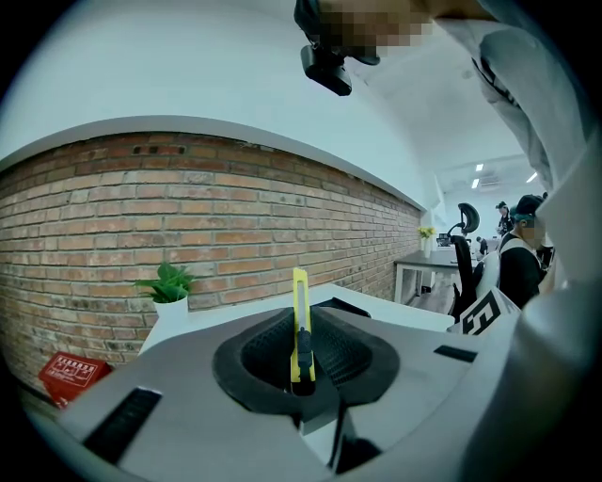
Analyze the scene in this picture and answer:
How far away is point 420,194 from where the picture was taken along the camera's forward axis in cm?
171.4

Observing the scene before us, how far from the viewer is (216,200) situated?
50.7 centimetres

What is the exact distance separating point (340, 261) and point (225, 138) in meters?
0.912

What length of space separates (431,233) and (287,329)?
1887mm

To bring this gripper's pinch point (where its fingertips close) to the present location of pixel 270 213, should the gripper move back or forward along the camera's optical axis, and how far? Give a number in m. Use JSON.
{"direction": "forward", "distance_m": 0.521}

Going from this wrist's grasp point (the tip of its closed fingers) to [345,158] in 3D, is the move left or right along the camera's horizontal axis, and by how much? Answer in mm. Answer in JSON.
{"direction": "right", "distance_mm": 236}

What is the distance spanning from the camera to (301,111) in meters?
0.551

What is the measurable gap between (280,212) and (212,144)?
0.438 meters

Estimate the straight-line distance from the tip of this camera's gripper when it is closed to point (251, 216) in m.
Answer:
0.547

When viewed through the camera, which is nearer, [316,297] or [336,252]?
[316,297]

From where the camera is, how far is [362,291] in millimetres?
1015

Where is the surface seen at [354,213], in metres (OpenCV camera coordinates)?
(0.369, -0.188, 0.972)

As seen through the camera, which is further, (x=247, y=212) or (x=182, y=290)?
(x=247, y=212)

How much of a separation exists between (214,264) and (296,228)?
0.406 metres

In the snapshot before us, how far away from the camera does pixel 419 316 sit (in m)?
0.341

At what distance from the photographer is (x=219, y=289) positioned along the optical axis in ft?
1.664

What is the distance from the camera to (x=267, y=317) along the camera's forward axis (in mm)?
89

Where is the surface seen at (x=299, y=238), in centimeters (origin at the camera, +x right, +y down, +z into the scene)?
(-1.5, -0.4, 71.2)

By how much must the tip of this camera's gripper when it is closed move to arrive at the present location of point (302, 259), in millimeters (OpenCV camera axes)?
(-9, 49, 608)

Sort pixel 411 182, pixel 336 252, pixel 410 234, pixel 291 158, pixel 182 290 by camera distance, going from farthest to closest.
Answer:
1. pixel 410 234
2. pixel 411 182
3. pixel 336 252
4. pixel 291 158
5. pixel 182 290

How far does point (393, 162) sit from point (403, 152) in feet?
1.800

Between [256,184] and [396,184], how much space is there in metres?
1.247

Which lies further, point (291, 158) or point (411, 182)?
point (411, 182)

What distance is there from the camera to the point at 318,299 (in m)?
0.591

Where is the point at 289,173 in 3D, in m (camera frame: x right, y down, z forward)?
(-0.069, -0.339, 0.688)

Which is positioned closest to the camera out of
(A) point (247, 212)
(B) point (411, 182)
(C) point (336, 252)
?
(A) point (247, 212)

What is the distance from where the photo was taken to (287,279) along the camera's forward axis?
0.669m
